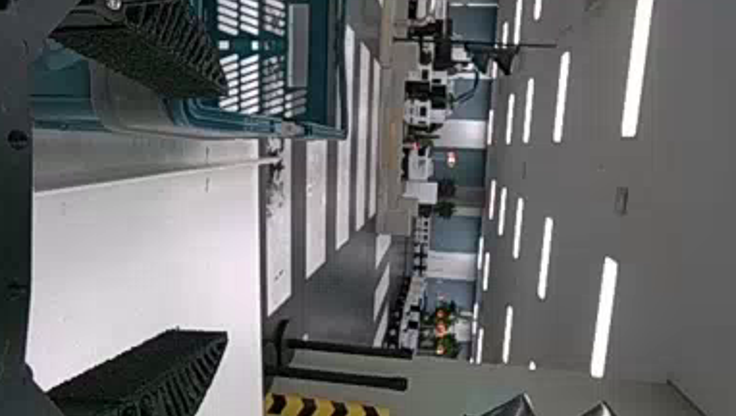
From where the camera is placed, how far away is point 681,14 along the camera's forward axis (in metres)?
3.025

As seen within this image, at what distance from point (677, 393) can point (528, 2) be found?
8017 mm

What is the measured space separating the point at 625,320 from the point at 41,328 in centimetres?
415.6

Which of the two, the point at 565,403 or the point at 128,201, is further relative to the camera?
the point at 565,403

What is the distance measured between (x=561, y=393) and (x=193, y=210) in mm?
2904

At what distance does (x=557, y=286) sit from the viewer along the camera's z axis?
5.532 metres

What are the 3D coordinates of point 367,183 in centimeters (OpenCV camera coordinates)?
(-0.8, -32.9, 575.4)

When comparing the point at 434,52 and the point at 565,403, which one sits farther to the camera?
the point at 434,52

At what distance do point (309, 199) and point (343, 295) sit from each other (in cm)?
180.9

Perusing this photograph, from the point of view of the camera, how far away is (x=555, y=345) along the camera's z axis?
538.1 centimetres

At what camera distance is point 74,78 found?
0.633ft

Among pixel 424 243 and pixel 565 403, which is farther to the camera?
pixel 424 243

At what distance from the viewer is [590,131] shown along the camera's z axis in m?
4.756

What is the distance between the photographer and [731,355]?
2.254 meters

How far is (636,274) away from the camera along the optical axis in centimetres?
341.1

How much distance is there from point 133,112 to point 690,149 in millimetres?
3505

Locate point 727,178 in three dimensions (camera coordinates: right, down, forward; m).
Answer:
(2.144, -0.179, 2.402)

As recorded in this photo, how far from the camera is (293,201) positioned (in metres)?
2.951

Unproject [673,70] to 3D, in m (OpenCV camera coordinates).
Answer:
(2.316, -1.047, 3.079)

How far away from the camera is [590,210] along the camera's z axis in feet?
14.992

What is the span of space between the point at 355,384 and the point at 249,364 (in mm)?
1918

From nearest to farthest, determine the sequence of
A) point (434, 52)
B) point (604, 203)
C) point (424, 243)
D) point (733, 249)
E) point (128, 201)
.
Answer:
point (128, 201), point (733, 249), point (604, 203), point (434, 52), point (424, 243)

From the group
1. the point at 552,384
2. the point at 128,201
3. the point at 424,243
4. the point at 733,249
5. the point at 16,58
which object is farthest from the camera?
the point at 424,243
